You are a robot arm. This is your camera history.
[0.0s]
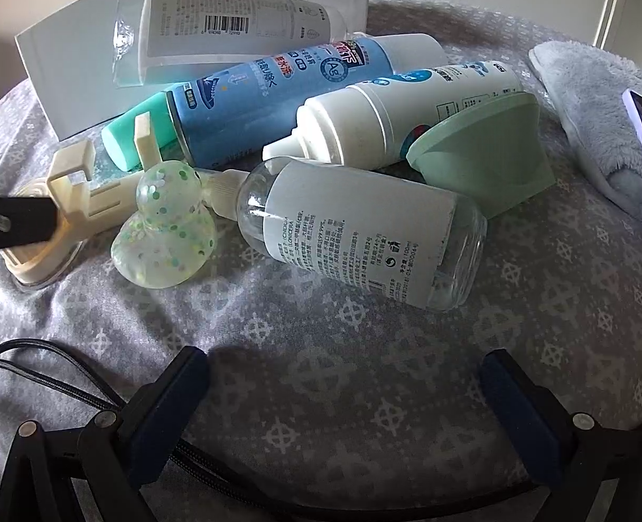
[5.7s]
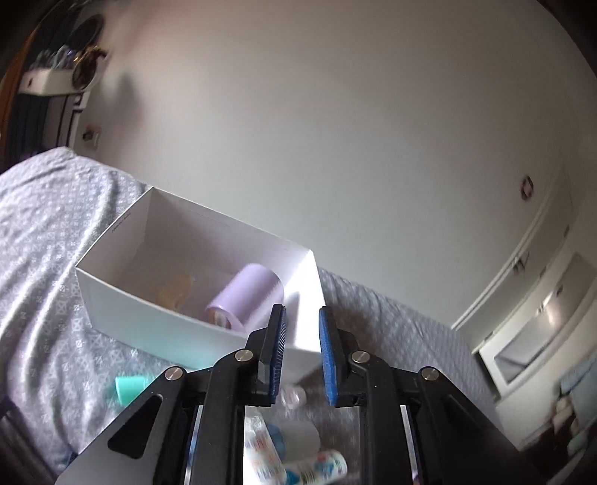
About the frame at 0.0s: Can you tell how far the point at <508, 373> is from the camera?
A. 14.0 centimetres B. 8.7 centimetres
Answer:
B.
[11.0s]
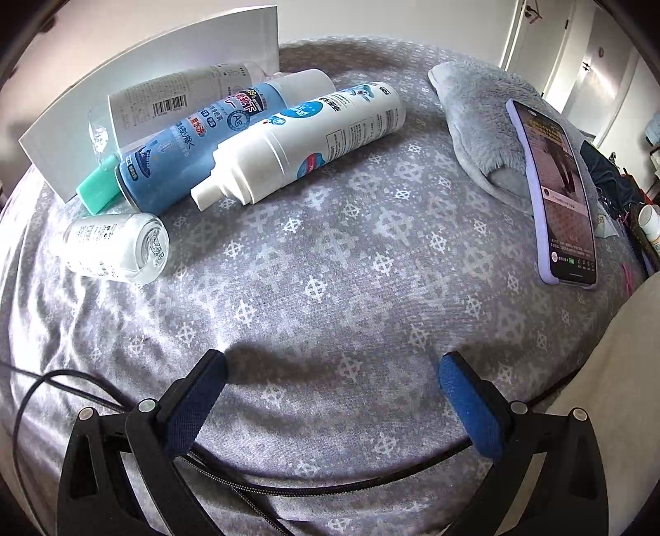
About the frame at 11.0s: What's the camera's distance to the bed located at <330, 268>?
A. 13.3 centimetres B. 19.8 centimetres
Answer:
A.
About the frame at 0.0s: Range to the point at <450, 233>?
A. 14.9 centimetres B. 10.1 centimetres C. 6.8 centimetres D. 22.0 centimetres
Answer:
B.
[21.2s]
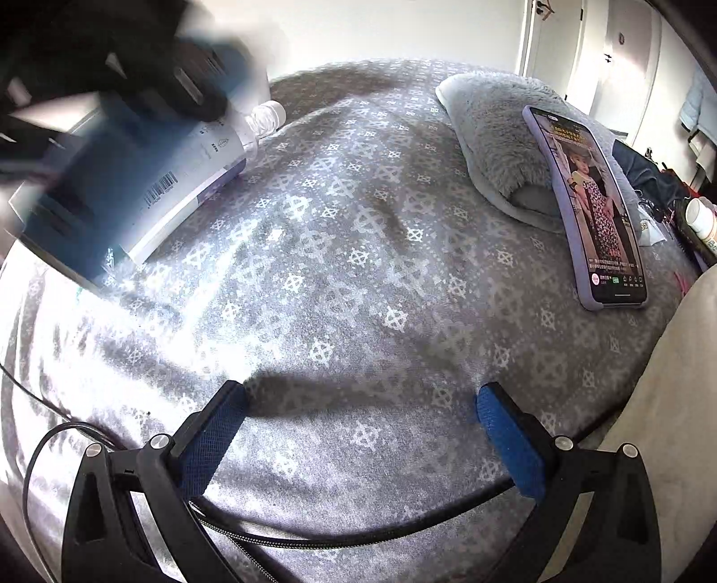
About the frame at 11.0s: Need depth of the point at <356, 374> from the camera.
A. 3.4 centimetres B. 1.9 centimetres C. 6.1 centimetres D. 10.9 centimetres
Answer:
D.
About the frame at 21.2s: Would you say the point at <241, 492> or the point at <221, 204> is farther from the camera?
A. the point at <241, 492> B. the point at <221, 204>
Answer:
B.
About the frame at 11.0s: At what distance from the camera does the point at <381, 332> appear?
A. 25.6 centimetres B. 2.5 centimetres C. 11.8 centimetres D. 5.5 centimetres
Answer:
C.
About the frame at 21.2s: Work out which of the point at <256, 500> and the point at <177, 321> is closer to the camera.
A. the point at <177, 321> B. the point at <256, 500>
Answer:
B.
